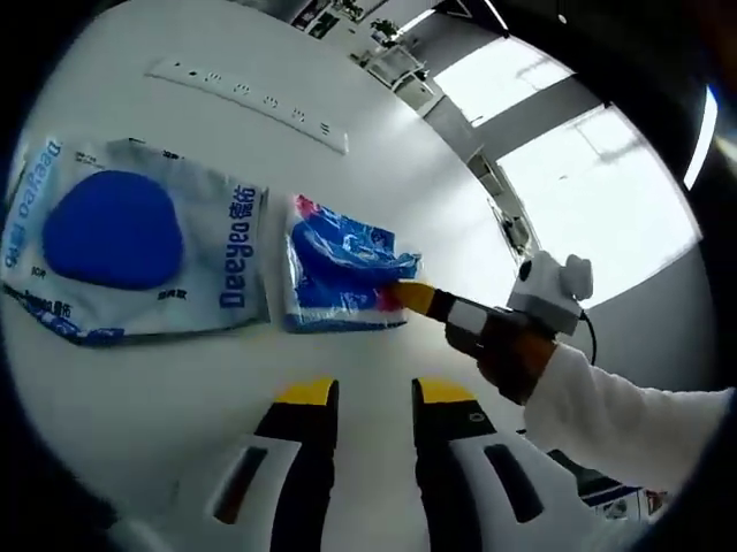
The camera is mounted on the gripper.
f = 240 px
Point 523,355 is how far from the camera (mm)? 165
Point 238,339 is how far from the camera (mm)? 125
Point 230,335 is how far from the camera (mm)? 122
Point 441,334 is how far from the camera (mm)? 291
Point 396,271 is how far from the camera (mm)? 216
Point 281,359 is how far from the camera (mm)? 141
